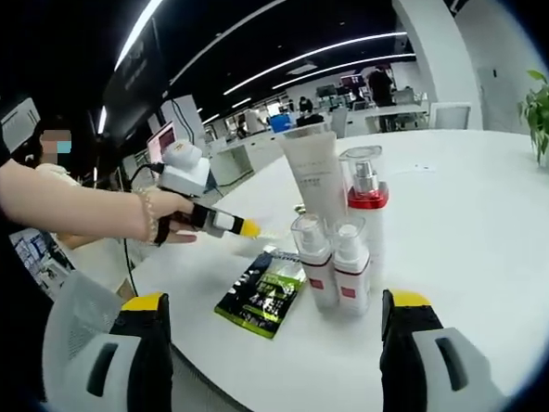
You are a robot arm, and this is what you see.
* **camera-nearest of the tall white tube at <314, 173> and the red collar at <364, 196>:** red collar
* **farther from viewpoint the surface at <295, 95> vs the surface at <130, 198>:** surface at <295, 95>
* **depth of the surface at <185, 70> (m):** 2.940
* **the surface at <382, 219> camera range (m):** 0.160
* **the surface at <135, 157> depth (from camera) (m):** 3.869
* **farthest of the surface at <346, 364> and the surface at <137, 118>:** surface at <137, 118>
